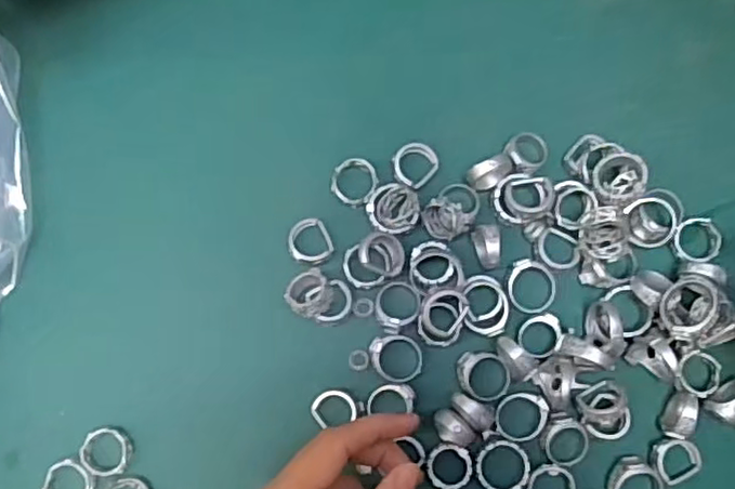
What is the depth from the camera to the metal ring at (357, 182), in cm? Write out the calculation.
Edges: (355, 157), (354, 208)
Real size parallel to the image plane ≈ 2.6 cm
Size in the image = √((355 - 354)² + (208 - 157)²) = 51 px
Focal length ≈ 710 px
Distance = focal length × real size / size in the image = 710 × 2.6 / 51 = 36.2 cm
